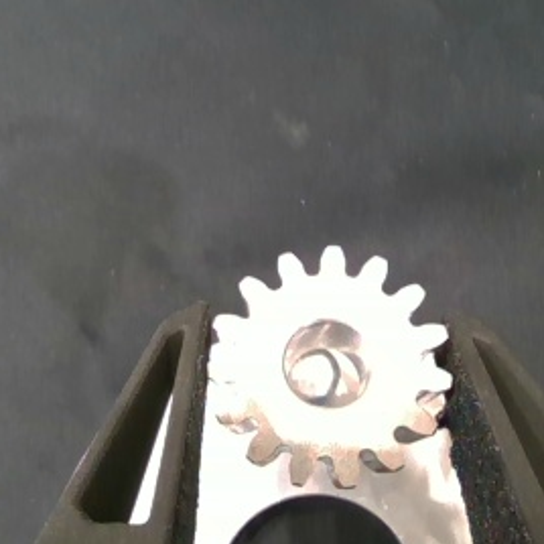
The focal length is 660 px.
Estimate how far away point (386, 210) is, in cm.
18.5
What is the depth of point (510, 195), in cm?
18.6
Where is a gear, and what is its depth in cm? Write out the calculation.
Pixel: (323, 362)
Endpoints: (329, 246), (329, 473)
Span in pixels = 473 - 246 = 227 px
Actual span: about 3.9 cm
Distance from the camera = focal length * actual span / span in pixels = 660 * 3.9 / 227 = 11.3 cm
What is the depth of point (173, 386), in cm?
10.5
